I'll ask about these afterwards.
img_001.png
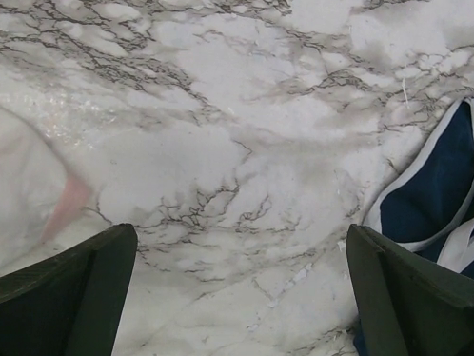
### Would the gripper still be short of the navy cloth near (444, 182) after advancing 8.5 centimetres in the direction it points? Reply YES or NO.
YES

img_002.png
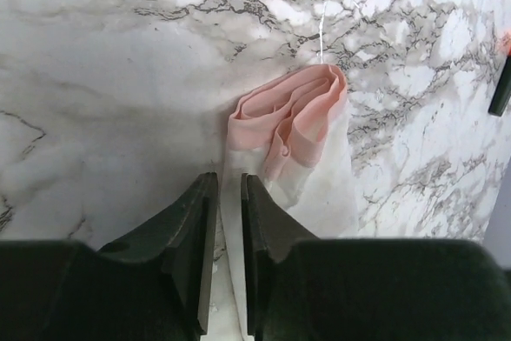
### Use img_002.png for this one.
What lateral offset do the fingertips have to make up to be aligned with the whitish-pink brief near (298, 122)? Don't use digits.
three centimetres to the right

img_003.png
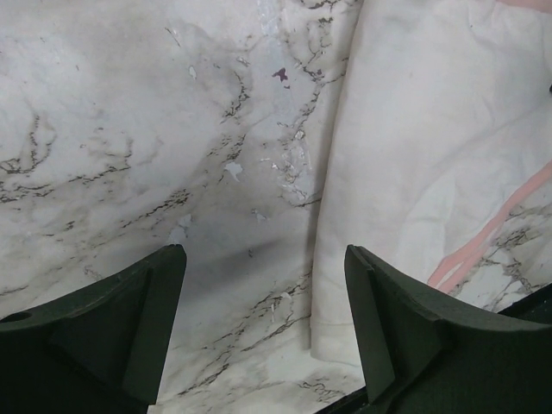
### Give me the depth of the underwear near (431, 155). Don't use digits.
nineteen centimetres

